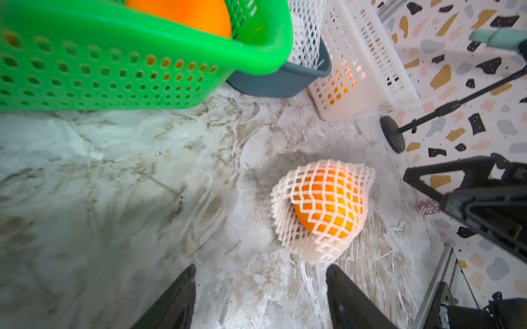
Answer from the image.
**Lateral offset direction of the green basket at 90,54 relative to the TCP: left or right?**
Left.

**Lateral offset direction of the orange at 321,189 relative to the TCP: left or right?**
Right.

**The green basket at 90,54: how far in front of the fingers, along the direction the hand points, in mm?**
26 millimeters.

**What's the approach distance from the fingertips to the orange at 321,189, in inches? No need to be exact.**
3 inches.

